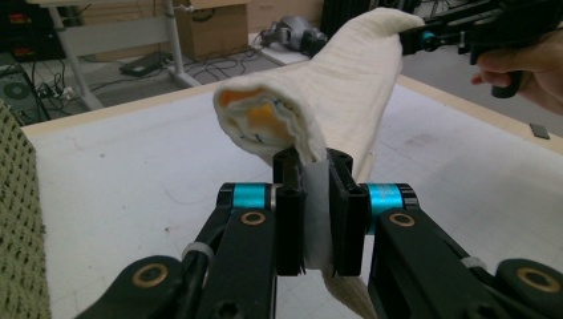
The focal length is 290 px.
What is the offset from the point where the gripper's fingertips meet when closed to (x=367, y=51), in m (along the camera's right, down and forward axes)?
(0.065, -0.102, 0.138)

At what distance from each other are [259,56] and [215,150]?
2.376m

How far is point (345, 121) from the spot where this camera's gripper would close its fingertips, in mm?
78

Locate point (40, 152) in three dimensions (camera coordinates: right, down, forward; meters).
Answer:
(-0.298, -0.009, 0.353)

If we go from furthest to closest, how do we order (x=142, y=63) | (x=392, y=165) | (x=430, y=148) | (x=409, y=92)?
(x=142, y=63), (x=409, y=92), (x=430, y=148), (x=392, y=165)

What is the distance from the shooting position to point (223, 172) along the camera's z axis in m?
0.339

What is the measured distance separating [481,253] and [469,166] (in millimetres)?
141

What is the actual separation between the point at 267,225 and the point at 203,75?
90.63 inches

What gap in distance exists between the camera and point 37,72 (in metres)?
2.049

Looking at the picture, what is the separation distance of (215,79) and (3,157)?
2.006 metres

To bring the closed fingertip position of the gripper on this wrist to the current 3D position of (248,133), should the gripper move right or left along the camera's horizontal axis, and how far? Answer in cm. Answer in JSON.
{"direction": "left", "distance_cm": 2.6}

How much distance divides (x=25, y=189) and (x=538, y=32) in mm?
488

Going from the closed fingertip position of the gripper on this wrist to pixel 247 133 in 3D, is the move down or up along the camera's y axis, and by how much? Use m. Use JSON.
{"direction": "up", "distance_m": 0.020}

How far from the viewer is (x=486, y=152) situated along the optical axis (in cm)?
39.9

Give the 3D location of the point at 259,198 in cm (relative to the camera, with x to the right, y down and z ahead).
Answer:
(-0.6, 1.1, 8.4)

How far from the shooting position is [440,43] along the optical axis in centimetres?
27.8

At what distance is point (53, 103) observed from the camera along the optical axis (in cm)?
172.9

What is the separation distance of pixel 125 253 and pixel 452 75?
2990mm

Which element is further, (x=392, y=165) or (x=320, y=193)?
(x=392, y=165)

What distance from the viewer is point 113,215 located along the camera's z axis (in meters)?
0.281

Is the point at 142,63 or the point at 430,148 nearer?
the point at 430,148

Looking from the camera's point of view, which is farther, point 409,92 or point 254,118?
point 409,92

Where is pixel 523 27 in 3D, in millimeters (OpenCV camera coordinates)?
(217, -118, 256)

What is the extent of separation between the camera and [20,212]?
0.769 ft

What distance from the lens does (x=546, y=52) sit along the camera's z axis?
264 millimetres

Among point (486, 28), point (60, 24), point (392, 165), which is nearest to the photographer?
point (486, 28)

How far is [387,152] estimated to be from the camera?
38.7 centimetres
